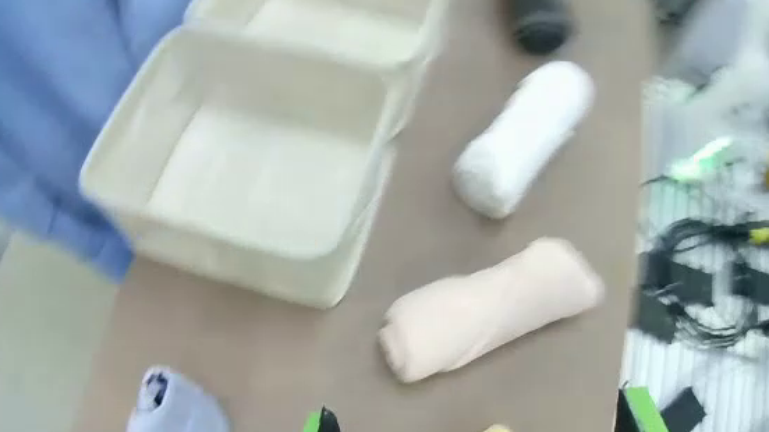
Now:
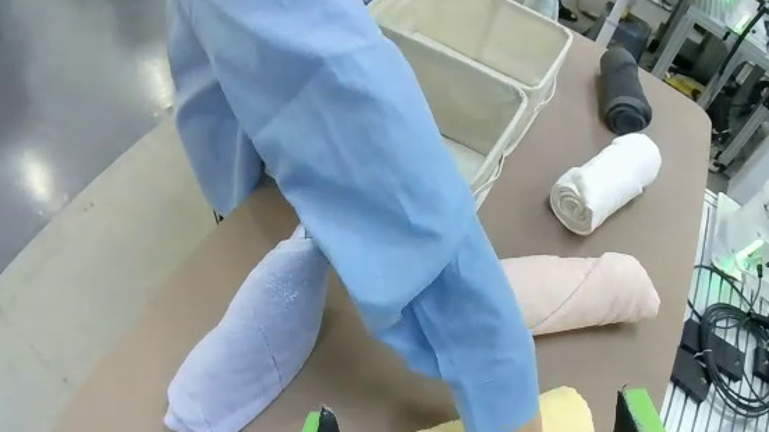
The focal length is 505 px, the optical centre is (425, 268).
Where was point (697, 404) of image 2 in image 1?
[665, 347]
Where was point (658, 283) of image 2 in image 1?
[600, 246]
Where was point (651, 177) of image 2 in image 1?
[580, 113]
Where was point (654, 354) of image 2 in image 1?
[602, 337]
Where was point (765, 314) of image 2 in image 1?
[731, 223]
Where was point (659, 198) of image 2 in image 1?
[592, 131]
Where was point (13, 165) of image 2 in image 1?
out of view
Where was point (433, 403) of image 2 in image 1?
out of view
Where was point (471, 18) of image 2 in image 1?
out of view
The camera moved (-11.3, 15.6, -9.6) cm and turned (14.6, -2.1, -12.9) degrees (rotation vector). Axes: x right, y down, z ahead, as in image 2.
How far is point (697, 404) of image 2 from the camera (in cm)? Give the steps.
Match in image 1: (665, 347)
Lens distortion: too large to triangulate
Depth ≈ 76.0 cm
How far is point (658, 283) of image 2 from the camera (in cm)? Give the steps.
Match in image 1: (600, 246)
Lens distortion: too large to triangulate
Depth ≈ 68.5 cm
